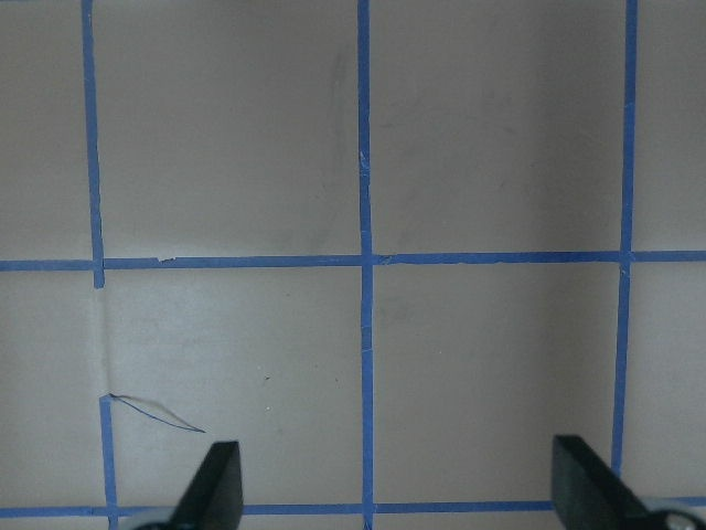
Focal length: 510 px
Between pixel (457, 230) and pixel (631, 505), what's closest to the camera? Tell me briefly.
Pixel (631, 505) is closer to the camera.
Is pixel (444, 511) more than 30 centimeters from where the picture was taken? Return a boolean.
True
Distance of pixel (233, 508) from camera < 20 centimeters? Return a boolean.
True
Does pixel (250, 53) lie beyond 100 centimeters of the camera? Return a boolean.
False
Find the depth of pixel (425, 116). Tell me briefly.
It's about 45.9 centimeters away.
Can you measure pixel (444, 511) to pixel (631, 505)? Tell me briefly.
I'd say 42.8 centimeters.
depth from camera for pixel (308, 219)
Tell me briefly.
Its depth is about 46.8 centimeters.
